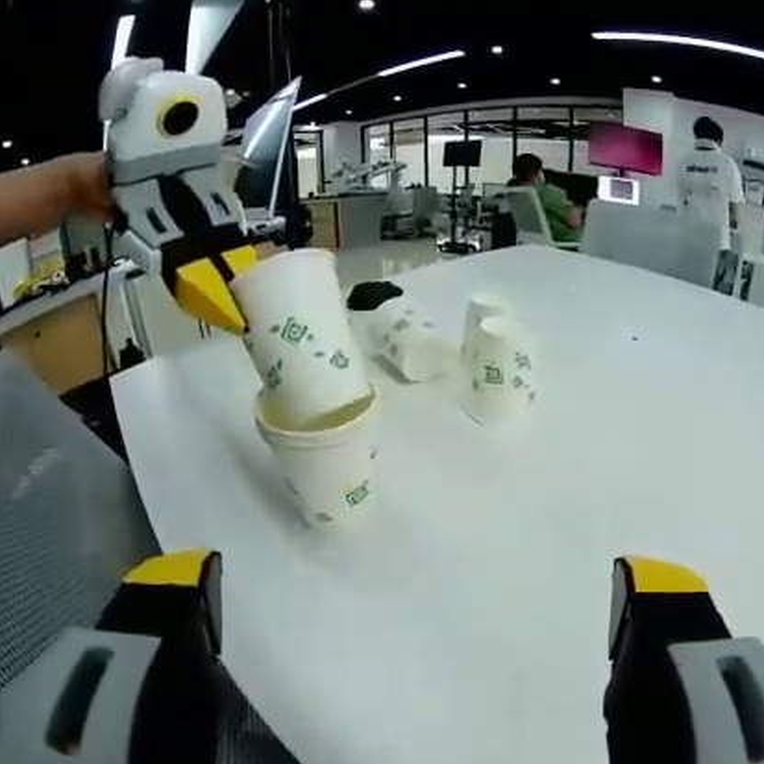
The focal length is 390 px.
how wide the white paper cup at 298,339 is?
a) 5.4 cm
b) 1.5 cm
c) 2.8 cm
a) 5.4 cm
